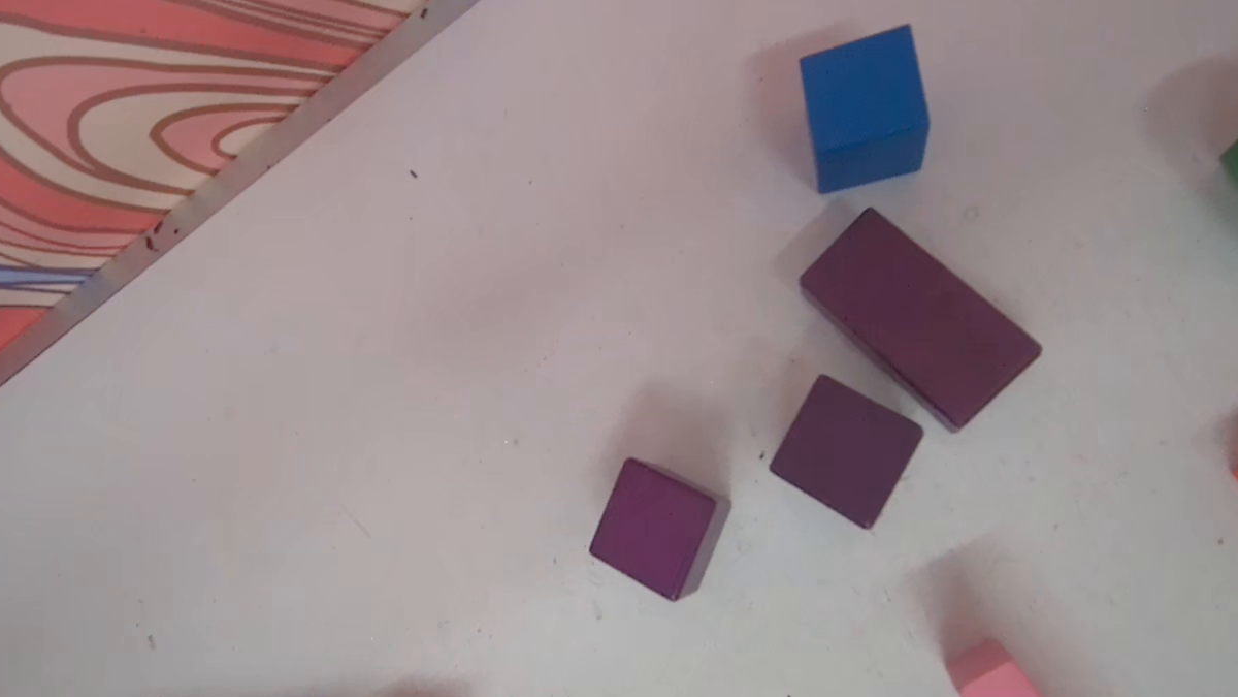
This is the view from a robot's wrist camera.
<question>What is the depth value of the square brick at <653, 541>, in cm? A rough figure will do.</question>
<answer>20 cm</answer>
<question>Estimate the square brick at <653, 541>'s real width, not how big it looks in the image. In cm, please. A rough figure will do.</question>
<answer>3 cm</answer>
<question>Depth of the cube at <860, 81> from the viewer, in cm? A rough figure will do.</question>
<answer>20 cm</answer>
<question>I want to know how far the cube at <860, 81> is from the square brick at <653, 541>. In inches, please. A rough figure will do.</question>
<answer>5 in</answer>
